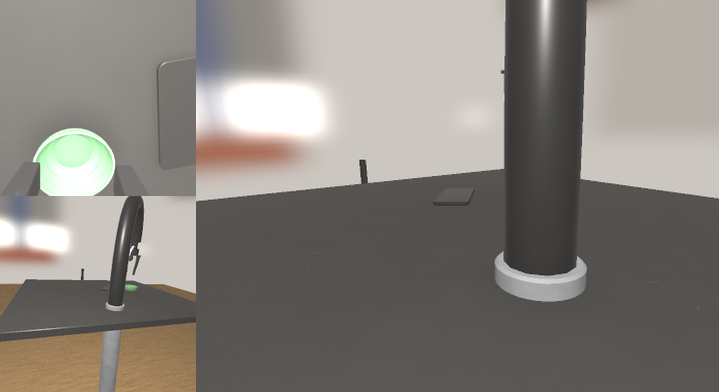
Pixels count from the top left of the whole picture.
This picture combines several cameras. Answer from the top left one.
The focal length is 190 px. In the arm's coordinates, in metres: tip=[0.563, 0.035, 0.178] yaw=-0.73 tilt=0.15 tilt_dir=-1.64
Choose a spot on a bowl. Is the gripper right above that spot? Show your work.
Bowl: at (75, 163)
Spot straight below the gripper: (70, 101)
Error right in the image ≈ 0.008 m
Error up in the image ≈ -0.088 m
Image right, in the arm's axes = (cos(yaw), sin(yaw)) = (cos(-0.73), sin(-0.73)) = (0.745, -0.667)
Image up, in the arm's axes = (-sin(yaw), cos(yaw)) = (0.667, 0.745)
Move = error right × image right + error up × image up = 0.008 × (0.745, -0.667) + (-0.088) × (0.667, 0.745) = (-0.053, -0.071) m
Goal = tip + move = (0.563, 0.035) + (-0.053, -0.071) = (0.510, -0.036) m
Length of the move = √((-0.053)² + (-0.071)²) = 0.089 m
Lined up (within 0.02 m)? 0.089 ≥ 0.02, so no
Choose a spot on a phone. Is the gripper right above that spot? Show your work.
Phone: at (185, 111)
Spot straight below the gripper: (70, 101)
Error right in the image ≈ 0.148 m
Error up in the image ≈ -0.009 m
Image right, in the arm's axes = (cos(yaw), sin(yaw)) = (cos(-0.73), sin(-0.73)) = (0.745, -0.667)
Image up, in the arm's axes = (-sin(yaw), cos(yaw)) = (0.667, 0.745)
Move = error right × image right + error up × image up = 0.148 × (0.745, -0.667) + (-0.009) × (0.667, 0.745) = (0.104, -0.105) m
Goal = tip + move = (0.563, 0.035) + (0.104, -0.105) = (0.667, -0.070) m
Length of the move = √(0.104² + (-0.105)²) = 0.148 m
Lined up (within 0.02 m)? 0.148 ≥ 0.02, so no
